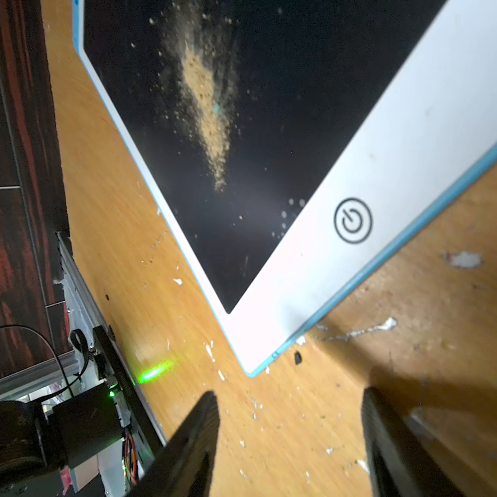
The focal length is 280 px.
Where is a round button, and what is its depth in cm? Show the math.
Pixel: (351, 216)
Edges: (334, 220), (372, 220)
Span in pixels = 372 - 334 = 38 px
Physical span ≈ 1.2 cm
Distance = focal length · physical span / span in pixels = 280 · 1.2 / 38 = 8.8 cm
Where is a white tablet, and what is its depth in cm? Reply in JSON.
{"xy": [310, 121], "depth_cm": 9.0}
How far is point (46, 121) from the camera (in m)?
0.397
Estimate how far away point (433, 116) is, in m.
0.066
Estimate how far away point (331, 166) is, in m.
0.087
